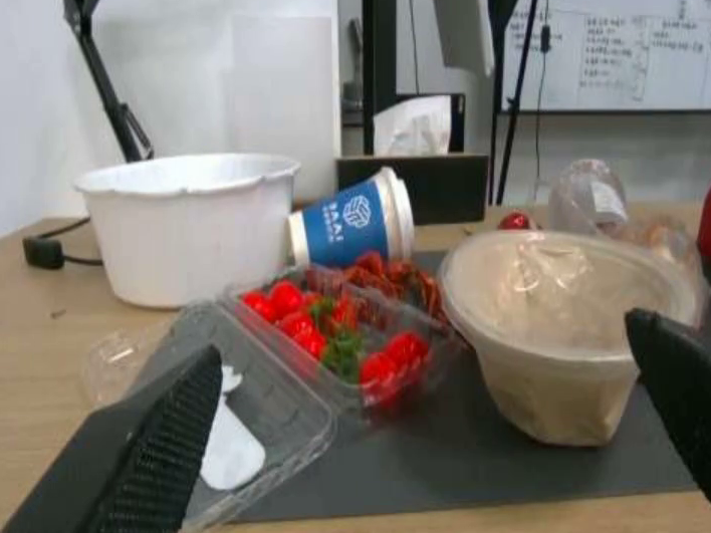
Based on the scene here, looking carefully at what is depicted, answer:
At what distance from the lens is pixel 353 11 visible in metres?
2.450

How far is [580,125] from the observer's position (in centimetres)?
281.3

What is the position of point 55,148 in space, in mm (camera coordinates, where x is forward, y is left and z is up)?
(787, 460, 136)

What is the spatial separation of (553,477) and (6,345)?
16.34 inches

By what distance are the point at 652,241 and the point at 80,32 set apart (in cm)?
70.3

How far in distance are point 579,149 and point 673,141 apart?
59.1 centimetres

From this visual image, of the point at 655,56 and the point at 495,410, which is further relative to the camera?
the point at 655,56

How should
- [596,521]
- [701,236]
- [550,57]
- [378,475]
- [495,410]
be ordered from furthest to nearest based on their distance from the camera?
[550,57], [701,236], [495,410], [378,475], [596,521]

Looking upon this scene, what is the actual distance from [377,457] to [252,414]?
0.078 metres

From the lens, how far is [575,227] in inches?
18.83

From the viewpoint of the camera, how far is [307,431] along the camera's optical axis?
0.259m

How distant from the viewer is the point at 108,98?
0.664 m

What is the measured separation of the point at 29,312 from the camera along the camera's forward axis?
1.533 ft

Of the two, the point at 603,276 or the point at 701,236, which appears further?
the point at 701,236

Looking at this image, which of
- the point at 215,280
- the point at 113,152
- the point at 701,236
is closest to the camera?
the point at 215,280

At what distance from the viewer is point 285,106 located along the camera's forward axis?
29.07 inches

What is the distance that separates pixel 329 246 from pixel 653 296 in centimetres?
27.9

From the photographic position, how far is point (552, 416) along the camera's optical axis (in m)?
0.244

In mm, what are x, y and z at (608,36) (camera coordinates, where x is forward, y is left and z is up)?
(2434, -1276, 866)

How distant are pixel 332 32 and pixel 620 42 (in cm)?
226.5

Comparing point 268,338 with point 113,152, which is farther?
point 113,152

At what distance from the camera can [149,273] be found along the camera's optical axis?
0.446 metres

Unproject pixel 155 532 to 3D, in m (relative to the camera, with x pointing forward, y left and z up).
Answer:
(0.088, 0.035, -0.036)
